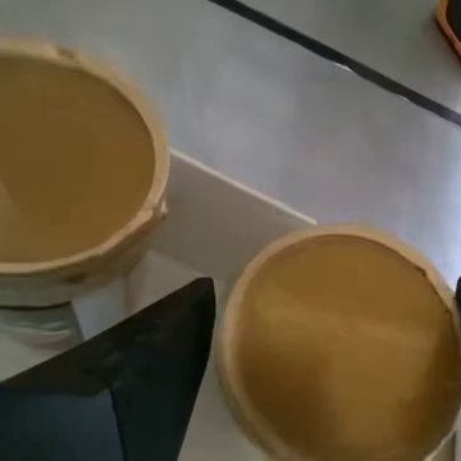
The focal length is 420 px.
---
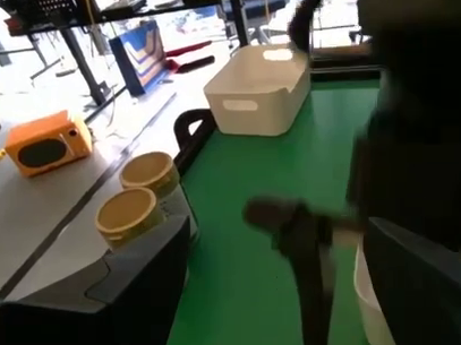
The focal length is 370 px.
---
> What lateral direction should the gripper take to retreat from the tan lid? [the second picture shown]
Right.
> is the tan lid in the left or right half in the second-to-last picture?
Right.
